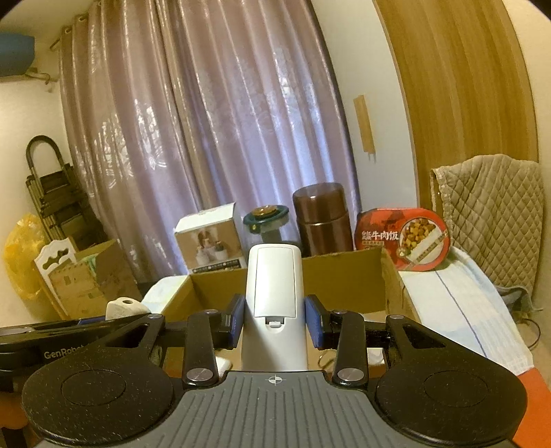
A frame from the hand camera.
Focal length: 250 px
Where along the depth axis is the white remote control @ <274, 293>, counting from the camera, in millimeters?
Roughly 139 mm.
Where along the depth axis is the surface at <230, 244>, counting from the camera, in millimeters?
Roughly 528 mm.
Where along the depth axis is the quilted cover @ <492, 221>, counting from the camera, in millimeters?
Roughly 479 mm.
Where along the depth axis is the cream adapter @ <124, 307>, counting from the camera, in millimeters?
Roughly 182 mm.
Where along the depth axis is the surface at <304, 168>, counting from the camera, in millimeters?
Roughly 1332 mm.
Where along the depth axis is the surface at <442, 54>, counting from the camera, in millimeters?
Roughly 399 mm.
